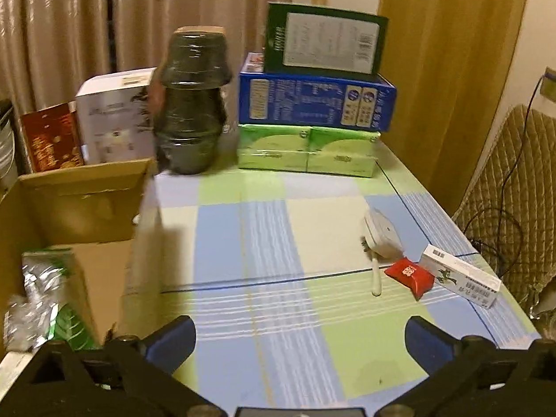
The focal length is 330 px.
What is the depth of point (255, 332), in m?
0.362
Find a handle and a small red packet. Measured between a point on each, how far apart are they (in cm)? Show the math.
Handle: pixel (379, 241), depth ≈ 43.6 cm
Small red packet: pixel (409, 273), depth ≈ 42.7 cm
Offset in the image plane ≈ 6.0 cm
Depth offset = 43.6 - 42.7 = 0.9 cm
Distance = sqrt(offset in the image plane^2 + depth offset^2) = sqrt(6.0^2 + 0.9^2) = 6.1 cm
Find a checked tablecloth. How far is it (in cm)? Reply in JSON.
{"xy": [263, 241], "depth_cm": 47.6}
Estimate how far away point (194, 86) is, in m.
0.461
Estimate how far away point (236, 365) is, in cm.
32.7
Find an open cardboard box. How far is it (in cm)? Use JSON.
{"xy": [65, 205], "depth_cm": 37.2}
